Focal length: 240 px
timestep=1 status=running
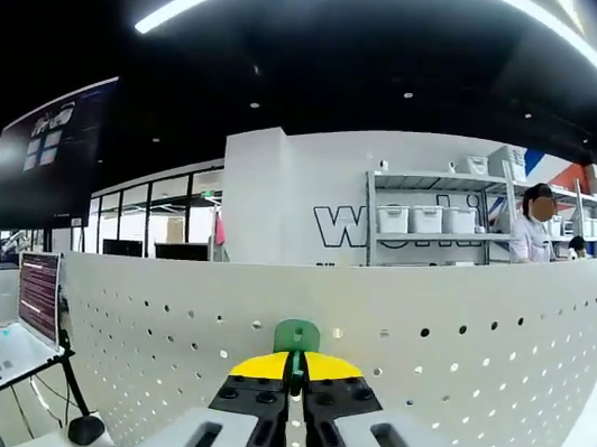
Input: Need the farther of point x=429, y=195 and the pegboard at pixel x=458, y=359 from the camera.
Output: Point x=429, y=195
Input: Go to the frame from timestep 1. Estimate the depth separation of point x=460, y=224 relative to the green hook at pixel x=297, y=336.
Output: 1.65 metres
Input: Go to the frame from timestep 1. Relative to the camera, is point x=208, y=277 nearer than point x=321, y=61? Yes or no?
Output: Yes
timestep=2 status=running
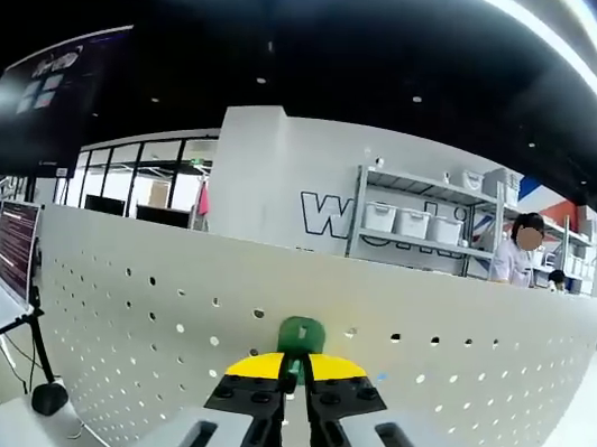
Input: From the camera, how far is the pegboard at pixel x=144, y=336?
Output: 0.13 metres
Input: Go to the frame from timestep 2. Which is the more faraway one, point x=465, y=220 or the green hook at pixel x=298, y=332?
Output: Point x=465, y=220
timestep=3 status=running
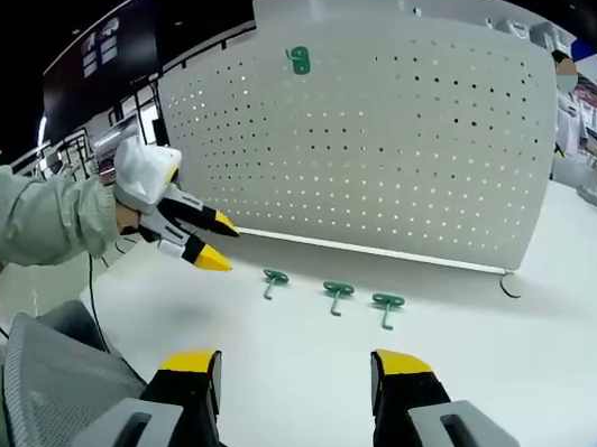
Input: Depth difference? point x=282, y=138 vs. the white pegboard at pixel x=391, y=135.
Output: 0.07 metres
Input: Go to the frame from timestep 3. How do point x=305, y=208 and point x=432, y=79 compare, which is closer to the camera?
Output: Point x=432, y=79
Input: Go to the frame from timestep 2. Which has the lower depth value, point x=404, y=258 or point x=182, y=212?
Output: Point x=404, y=258
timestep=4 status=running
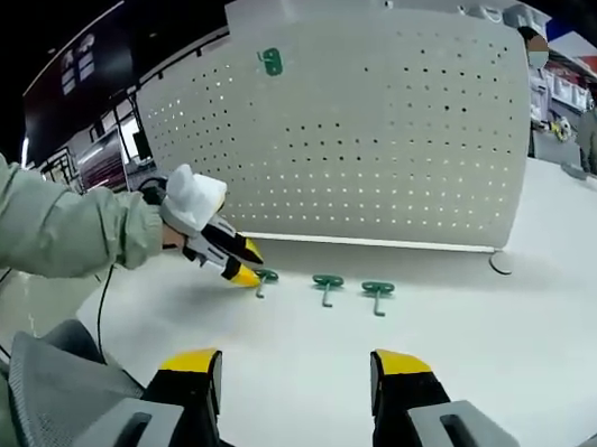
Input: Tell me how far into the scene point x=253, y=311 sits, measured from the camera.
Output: 0.31 metres
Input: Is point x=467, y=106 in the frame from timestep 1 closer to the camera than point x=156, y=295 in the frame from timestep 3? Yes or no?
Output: No
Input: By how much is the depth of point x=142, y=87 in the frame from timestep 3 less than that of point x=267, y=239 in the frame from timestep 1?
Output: 2.10 metres
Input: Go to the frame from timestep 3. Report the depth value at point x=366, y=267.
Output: 0.36 metres
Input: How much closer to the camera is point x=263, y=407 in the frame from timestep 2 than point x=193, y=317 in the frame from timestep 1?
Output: 0.09 metres
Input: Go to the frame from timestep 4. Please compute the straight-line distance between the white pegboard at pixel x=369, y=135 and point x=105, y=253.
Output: 0.37 metres
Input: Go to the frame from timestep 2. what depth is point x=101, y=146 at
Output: 3.70 metres
